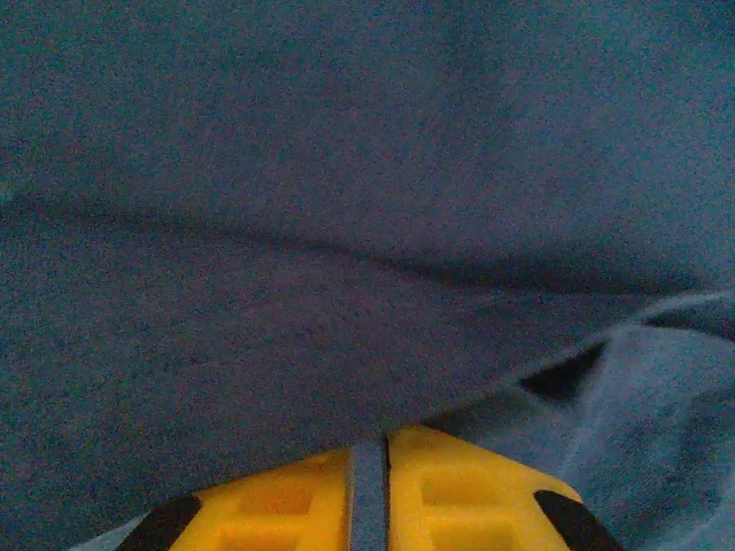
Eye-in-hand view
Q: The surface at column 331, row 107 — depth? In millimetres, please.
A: 101
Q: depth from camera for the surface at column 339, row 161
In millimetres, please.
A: 104
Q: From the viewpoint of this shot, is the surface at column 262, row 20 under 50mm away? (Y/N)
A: N
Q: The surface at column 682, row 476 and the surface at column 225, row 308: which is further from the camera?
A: surface at column 682, row 476
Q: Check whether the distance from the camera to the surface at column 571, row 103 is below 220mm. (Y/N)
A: Y
